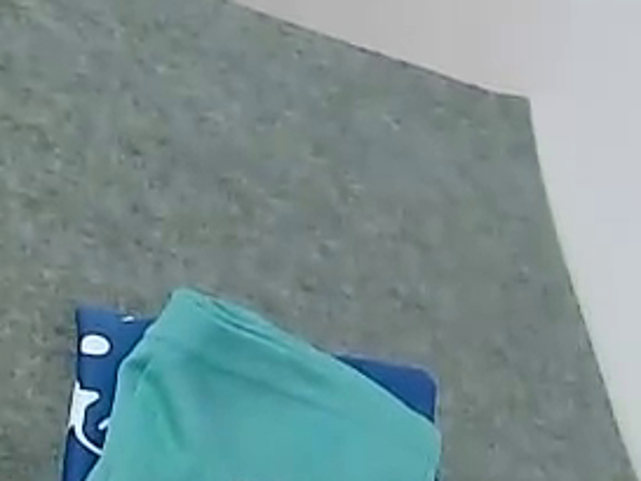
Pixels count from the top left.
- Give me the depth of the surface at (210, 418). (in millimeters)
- ~413 millimeters
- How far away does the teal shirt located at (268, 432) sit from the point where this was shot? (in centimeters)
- ~42.3 centimeters
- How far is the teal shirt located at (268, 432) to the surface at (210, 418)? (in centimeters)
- ~2.6 centimeters
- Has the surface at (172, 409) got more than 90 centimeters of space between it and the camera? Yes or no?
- No
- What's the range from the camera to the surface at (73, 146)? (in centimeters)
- ~51.4 centimeters
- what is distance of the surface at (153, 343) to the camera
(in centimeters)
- ~41.6 centimeters
